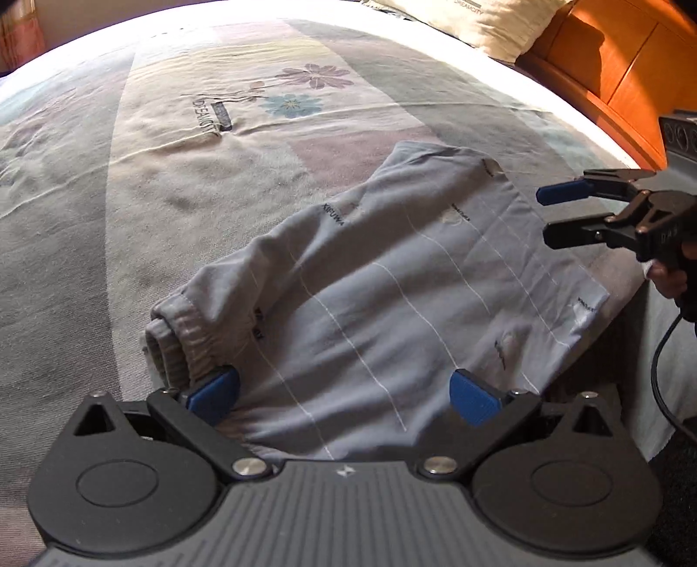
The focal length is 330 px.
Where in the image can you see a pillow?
[492, 22]

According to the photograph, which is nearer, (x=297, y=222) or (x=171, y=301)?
(x=171, y=301)

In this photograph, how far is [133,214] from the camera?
200 millimetres

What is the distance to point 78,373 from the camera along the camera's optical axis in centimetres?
14.0

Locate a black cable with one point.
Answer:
(654,374)

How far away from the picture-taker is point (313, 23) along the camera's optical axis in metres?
0.573

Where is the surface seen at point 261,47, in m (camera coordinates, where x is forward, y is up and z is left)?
(0.430, 0.427, 0.145)

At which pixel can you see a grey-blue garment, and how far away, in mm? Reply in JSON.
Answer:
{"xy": [392, 279], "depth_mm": 186}

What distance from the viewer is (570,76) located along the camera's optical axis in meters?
0.633

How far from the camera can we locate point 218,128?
0.894 feet

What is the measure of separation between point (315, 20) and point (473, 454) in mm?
918

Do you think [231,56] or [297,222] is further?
[231,56]

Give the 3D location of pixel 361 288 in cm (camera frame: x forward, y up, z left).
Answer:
(17.7, 0.3, -0.9)

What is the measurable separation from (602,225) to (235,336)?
219 mm

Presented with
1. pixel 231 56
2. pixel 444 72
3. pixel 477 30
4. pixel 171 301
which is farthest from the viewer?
pixel 477 30

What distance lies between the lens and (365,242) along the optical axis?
0.662 ft

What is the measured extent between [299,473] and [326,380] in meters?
0.095

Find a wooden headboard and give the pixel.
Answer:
(618,65)

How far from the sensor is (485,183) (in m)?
0.267

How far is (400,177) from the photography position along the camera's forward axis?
236mm

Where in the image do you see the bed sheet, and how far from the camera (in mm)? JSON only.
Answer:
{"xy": [196, 183], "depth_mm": 227}

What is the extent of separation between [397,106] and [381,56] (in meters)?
0.223
